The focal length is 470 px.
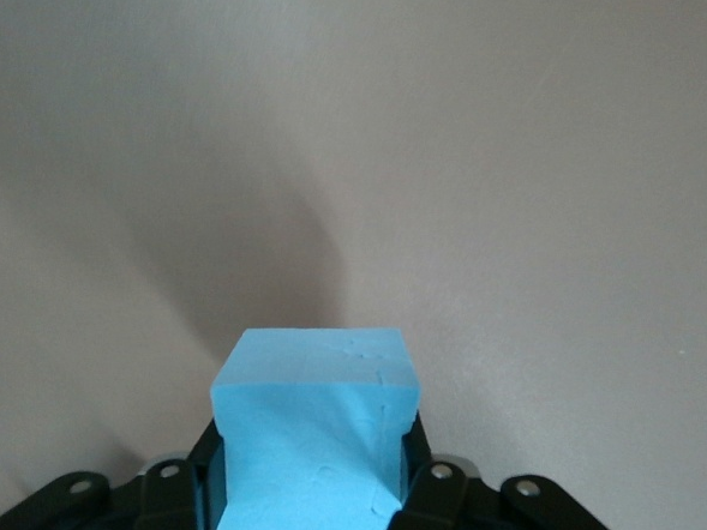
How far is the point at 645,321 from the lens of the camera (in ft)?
0.847

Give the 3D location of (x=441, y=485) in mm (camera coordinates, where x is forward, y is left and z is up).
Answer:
(110, -21, -52)

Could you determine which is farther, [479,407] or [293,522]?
[479,407]

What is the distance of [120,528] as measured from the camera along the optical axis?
0.102m

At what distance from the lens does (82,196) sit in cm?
22.4

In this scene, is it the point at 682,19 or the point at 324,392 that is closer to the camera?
the point at 324,392

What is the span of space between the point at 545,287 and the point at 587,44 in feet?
0.400

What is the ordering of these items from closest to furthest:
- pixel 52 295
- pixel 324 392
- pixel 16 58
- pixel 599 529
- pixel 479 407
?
pixel 599 529 < pixel 324 392 < pixel 16 58 < pixel 52 295 < pixel 479 407

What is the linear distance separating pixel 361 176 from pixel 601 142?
0.124 meters

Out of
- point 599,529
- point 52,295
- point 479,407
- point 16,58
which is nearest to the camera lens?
point 599,529

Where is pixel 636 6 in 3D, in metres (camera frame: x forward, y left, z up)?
(0.227, -0.137, 0.125)

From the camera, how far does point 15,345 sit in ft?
0.772

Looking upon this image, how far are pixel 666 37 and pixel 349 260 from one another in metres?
0.191

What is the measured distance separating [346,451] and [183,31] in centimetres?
19.6

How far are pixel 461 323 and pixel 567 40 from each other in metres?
0.150

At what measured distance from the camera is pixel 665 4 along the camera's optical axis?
227mm

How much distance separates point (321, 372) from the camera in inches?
5.64

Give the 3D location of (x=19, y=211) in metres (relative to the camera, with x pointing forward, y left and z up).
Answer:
(0.223, 0.163, 0.026)

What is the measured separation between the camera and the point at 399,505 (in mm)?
142

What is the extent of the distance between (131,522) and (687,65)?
29.8 centimetres

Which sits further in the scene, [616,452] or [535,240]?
[616,452]

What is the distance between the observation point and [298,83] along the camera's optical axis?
8.73 inches

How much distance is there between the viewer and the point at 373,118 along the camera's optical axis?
227 mm
